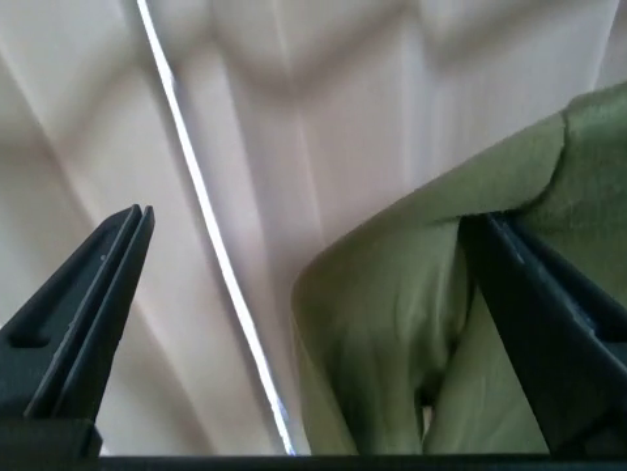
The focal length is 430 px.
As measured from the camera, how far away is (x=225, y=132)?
12.34 inches

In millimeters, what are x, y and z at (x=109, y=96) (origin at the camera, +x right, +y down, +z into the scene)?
(-145, -99, 284)

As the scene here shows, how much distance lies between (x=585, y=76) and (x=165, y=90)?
1.308 feet

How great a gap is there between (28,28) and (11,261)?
197 mm

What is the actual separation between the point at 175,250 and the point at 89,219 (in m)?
0.085

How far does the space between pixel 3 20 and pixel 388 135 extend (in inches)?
12.17

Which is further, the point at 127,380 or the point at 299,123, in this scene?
the point at 127,380

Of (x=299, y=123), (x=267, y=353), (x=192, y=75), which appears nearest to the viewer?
(x=192, y=75)

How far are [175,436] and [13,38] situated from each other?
558 mm

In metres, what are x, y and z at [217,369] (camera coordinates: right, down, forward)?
(-0.117, 0.162, 0.501)

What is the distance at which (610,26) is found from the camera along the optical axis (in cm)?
40.8

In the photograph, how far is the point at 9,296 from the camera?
0.355 m

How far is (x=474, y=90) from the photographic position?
40.5cm

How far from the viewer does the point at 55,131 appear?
307 mm

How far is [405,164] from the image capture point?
1.377 feet

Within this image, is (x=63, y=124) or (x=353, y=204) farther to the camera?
(x=353, y=204)

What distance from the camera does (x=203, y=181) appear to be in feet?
1.079

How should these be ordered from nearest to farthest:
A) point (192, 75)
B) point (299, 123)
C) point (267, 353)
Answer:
point (192, 75), point (299, 123), point (267, 353)

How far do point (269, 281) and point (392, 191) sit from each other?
15.4 centimetres

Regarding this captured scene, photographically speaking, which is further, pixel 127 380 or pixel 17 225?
pixel 127 380

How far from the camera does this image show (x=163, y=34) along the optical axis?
26.4 centimetres

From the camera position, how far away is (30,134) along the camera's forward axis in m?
0.309

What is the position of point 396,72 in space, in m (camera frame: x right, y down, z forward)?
(0.068, -0.136, 0.359)
